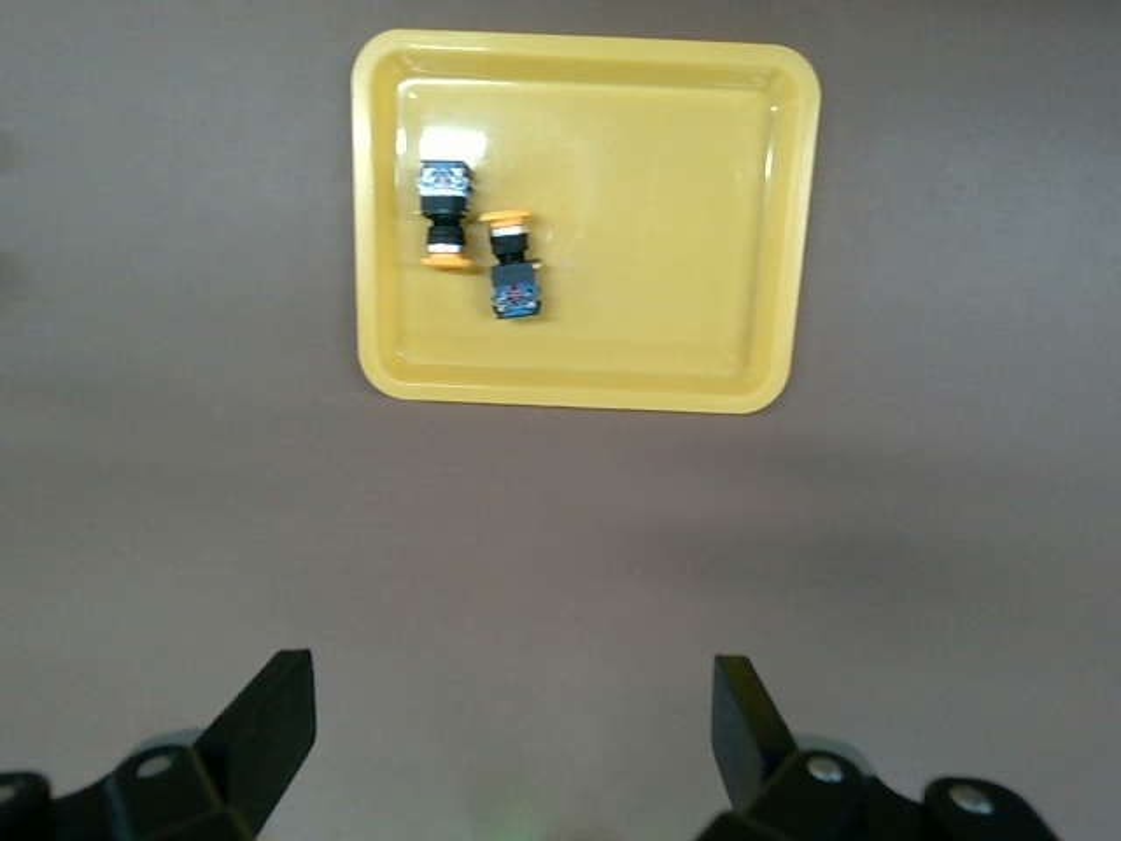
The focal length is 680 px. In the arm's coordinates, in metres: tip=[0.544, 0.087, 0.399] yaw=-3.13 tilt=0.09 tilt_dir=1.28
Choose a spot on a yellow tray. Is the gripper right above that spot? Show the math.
Yellow tray: at (655, 156)
Spot straight below the gripper: (559, 401)
Gap right in the picture ≈ 0.076 m
Gap up in the picture ≈ 0.188 m
Picture right, in the arm's axes = (cos(yaw), sin(yaw)) = (cos(-3.13), sin(-3.13)) = (-1.000, -0.012)
Picture up, in the arm's axes = (-sin(yaw), cos(yaw)) = (0.012, -1.000)
Move = gap right * picture right + gap up * picture up = 0.076 * (-1.000, -0.012) + 0.188 * (0.012, -1.000) = (-0.074, -0.189) m
Goal = tip + move = (0.544, 0.087) + (-0.074, -0.189) = (0.470, -0.102) m
Length of the move = sqrt((-0.074)^2 + (-0.189)^2) = 0.203 m
Lined up (within 0.02 m)? 0.203 >= 0.02, so no
